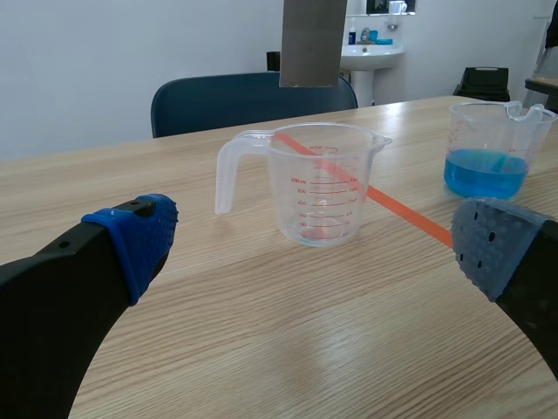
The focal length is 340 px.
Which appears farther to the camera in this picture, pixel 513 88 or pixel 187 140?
pixel 513 88

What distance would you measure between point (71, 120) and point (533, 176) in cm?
163.8

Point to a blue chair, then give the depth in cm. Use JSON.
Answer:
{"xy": [244, 96], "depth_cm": 72.4}

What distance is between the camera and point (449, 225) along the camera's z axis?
12.53 inches

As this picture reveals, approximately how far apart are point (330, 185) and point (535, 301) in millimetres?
180

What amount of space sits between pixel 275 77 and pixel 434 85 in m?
2.325

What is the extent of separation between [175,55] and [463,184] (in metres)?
1.554

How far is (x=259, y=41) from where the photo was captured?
173.0 cm

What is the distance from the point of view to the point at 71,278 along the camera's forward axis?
0.069 meters

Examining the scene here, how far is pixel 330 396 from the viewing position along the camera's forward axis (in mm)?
177

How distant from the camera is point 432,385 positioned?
0.592 ft

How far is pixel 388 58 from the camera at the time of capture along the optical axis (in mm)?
2291

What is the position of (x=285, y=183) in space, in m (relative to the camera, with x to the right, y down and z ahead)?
(0.003, -0.024, 0.260)

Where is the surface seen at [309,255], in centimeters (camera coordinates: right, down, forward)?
(2.3, 3.3, 28.6)

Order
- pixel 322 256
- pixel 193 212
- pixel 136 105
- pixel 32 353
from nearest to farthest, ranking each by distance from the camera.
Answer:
pixel 32 353, pixel 322 256, pixel 193 212, pixel 136 105

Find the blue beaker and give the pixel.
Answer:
(493, 148)

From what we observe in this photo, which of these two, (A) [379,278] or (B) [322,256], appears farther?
(B) [322,256]

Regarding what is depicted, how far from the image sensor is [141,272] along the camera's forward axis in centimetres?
9.4

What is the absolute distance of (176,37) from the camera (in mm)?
1532
